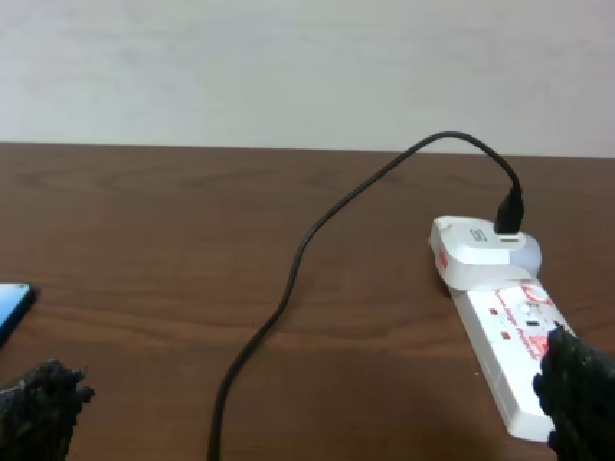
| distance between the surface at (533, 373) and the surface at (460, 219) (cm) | 14.4 |
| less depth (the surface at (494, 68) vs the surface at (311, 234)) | surface at (311, 234) |
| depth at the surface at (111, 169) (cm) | 55.2 |
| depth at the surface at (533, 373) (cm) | 28.0 |
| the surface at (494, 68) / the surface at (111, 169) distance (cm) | 47.0 |
